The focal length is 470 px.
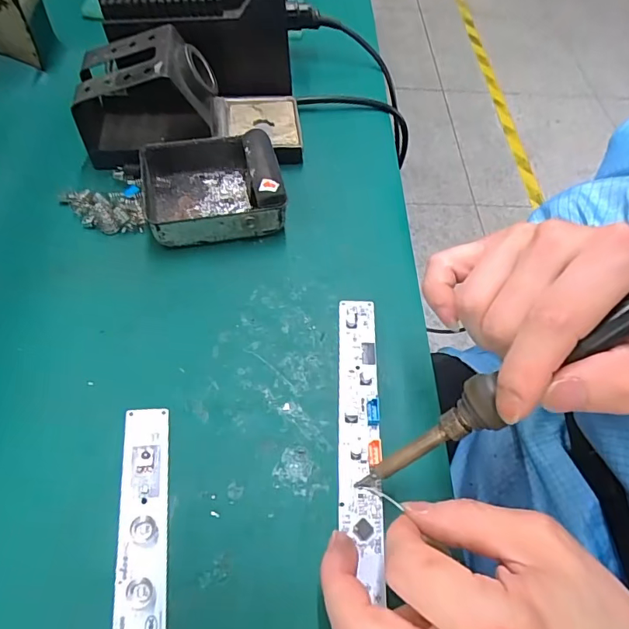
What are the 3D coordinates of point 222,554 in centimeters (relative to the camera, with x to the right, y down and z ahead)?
(-4.4, 11.4, 22.3)

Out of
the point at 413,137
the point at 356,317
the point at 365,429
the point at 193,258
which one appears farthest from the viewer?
the point at 413,137

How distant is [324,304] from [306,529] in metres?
0.135

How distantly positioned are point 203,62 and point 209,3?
1.87 inches

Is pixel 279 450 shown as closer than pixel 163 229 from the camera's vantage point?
Yes

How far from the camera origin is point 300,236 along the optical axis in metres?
0.335

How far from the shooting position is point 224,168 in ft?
1.188

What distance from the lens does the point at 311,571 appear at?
0.739 feet

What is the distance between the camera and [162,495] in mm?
229

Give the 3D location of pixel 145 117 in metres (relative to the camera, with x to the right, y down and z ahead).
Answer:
(-0.141, -0.165, 0.391)

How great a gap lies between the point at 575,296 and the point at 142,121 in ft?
1.175

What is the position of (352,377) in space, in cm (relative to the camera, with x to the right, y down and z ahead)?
(2.2, 3.6, 26.7)

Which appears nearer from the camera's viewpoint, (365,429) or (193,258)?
(365,429)

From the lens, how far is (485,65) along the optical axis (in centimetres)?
182.6

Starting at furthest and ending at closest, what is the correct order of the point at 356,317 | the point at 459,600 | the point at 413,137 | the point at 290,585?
the point at 413,137
the point at 356,317
the point at 290,585
the point at 459,600

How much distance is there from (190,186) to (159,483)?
217mm

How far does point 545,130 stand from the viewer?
1.624 meters

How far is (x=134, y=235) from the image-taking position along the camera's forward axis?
0.324 m

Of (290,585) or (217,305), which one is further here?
(217,305)

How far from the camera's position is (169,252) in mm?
318

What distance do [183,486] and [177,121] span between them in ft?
0.973

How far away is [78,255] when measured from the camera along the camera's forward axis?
32.0 centimetres

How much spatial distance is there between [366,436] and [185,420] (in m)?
0.098
